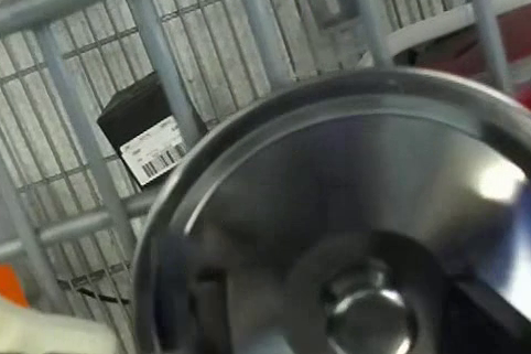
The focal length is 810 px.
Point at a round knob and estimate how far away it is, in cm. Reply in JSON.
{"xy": [367, 309], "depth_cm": 16.1}
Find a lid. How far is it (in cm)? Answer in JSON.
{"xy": [387, 171], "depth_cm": 16.1}
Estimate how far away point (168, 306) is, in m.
0.173
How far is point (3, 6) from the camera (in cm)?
18.1
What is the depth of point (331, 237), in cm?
16.5
